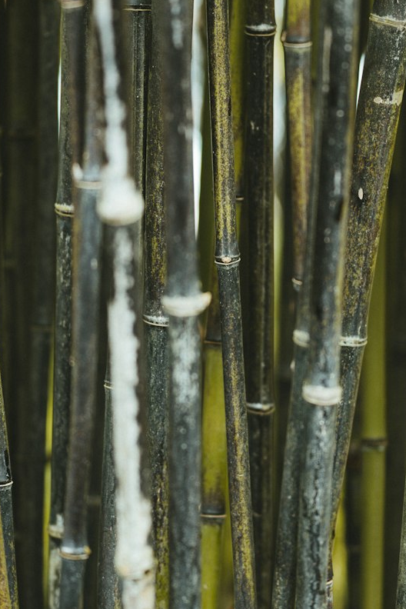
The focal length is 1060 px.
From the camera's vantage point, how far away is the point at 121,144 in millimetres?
536

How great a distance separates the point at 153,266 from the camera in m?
0.71

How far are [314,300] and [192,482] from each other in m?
0.12

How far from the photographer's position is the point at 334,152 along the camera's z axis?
1.89ft

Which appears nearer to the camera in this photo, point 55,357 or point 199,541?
point 199,541

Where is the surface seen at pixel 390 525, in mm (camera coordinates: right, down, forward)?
(181, 214, 1025)

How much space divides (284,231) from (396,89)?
0.35 m

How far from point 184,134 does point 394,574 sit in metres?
0.62

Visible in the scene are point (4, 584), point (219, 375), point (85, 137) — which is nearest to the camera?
point (85, 137)

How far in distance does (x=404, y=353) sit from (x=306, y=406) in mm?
398

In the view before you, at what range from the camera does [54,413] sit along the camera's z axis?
0.78m

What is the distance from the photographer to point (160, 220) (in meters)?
0.71

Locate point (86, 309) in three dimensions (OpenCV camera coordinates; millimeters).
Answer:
(-61, 3, 557)

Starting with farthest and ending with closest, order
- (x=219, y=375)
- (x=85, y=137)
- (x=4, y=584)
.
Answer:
(x=219, y=375) > (x=4, y=584) > (x=85, y=137)

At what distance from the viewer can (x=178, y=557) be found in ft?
1.98

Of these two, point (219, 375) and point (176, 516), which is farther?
point (219, 375)

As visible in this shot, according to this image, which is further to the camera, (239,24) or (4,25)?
(4,25)

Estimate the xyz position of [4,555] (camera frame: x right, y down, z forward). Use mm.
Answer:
(-130, 165, 689)

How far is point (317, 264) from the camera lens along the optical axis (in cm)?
59

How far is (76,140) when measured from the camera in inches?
23.6

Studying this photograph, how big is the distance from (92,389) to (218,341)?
10.5 inches

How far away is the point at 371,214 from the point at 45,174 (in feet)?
1.16

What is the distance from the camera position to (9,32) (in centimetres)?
94
